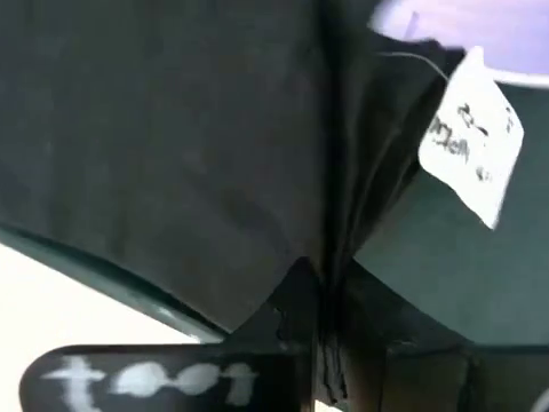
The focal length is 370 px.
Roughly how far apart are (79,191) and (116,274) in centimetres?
4.2

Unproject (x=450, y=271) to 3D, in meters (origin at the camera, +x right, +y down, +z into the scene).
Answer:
(0.077, 0.029, 0.157)

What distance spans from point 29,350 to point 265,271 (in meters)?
0.16

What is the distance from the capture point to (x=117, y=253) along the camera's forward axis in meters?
0.18

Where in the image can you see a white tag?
[474, 137]

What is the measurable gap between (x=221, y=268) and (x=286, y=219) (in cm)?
3.9

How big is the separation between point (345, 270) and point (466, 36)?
95 millimetres

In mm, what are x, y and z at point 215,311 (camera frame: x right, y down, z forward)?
(-28, 50, 176)

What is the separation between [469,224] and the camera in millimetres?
150

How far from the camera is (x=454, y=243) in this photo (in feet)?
0.50

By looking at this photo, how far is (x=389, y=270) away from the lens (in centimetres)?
16.1

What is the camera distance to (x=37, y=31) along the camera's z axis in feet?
0.53

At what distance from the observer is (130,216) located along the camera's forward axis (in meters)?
0.17

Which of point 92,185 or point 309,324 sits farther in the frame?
point 92,185

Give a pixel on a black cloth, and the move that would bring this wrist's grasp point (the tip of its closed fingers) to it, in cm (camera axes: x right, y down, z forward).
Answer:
(156, 150), offset (-6.9, -4.5, 5.9)

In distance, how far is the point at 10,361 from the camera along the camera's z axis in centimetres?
23.3

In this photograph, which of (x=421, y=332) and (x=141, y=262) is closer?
(x=421, y=332)

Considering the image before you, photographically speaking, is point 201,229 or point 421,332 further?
point 201,229

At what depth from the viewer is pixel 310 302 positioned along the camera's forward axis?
0.245 ft
